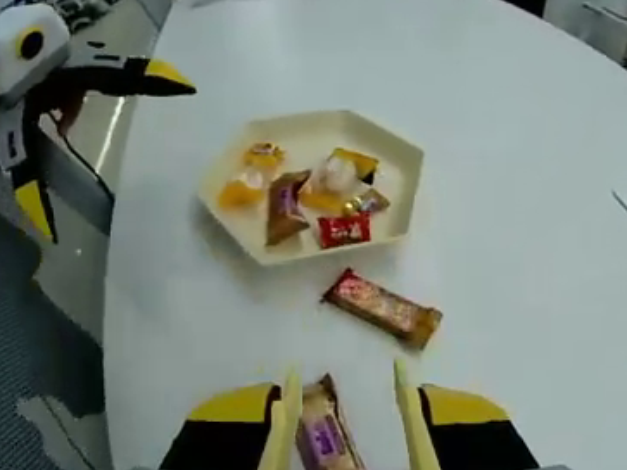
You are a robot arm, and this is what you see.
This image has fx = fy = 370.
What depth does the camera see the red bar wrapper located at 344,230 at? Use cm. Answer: 29.8
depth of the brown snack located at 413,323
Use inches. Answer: 10.0
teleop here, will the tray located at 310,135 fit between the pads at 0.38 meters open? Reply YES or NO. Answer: YES
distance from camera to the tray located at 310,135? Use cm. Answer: 40.0
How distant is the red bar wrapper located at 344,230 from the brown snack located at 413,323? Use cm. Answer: 9.5
